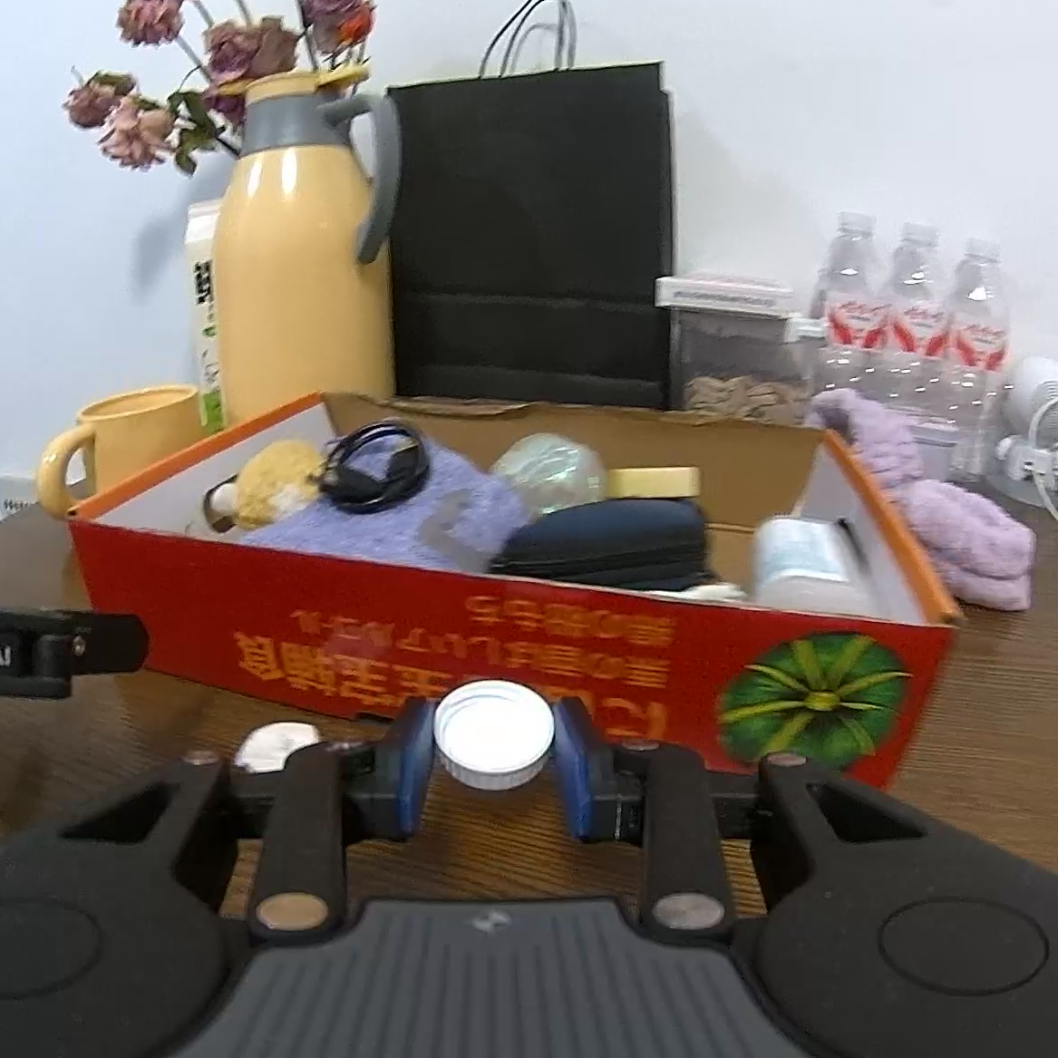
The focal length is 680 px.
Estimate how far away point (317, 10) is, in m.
0.392
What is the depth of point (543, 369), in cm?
54.5
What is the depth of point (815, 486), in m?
0.350
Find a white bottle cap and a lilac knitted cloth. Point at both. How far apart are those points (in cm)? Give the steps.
White bottle cap: at (494, 729), depth ≈ 12.0 cm
Lilac knitted cloth: at (983, 552), depth ≈ 29.0 cm
Gap in the image plane ≈ 26.3 cm
Depth gap = 29.0 − 12.0 = 17.0 cm
Distance = √(gap in the image plane² + depth gap²) = √(26.3² + 17.0²) = 31.3 cm
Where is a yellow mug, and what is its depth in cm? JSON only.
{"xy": [121, 434], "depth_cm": 40.1}
